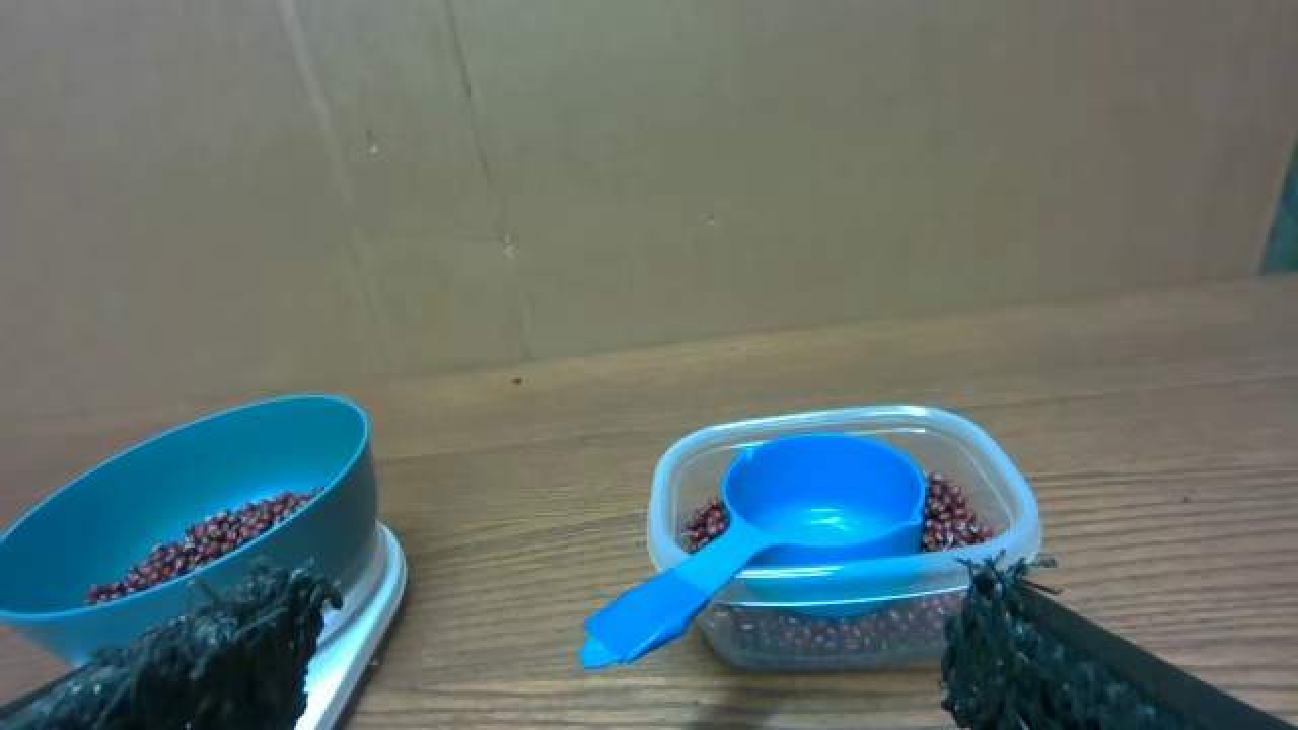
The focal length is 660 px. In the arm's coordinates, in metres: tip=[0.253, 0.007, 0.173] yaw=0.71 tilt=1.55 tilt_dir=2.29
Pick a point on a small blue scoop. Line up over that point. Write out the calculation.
Small blue scoop: at (822, 489)
Going straight down, the gripper lands: below the image
Gap right in the image ≈ 0.067 m
Gap up in the image ≈ 0.198 m
Image right, in the arm's axes = (cos(yaw), sin(yaw)) = (cos(0.71), sin(0.71)) = (0.758, 0.652)
Image up, in the arm's axes = (-sin(yaw), cos(yaw)) = (-0.652, 0.758)
Move = gap right × image right + gap up × image up = 0.067 × (0.758, 0.652) + 0.198 × (-0.652, 0.758) = (-0.078, 0.194) m
Goal = tip + move = (0.253, 0.007) + (-0.078, 0.194) = (0.175, 0.201) m
Length of the move = √((-0.078)² + 0.194²) = 0.209 m
Lined up already (within 0.02 m)? 0.209 ≥ 0.02, so no
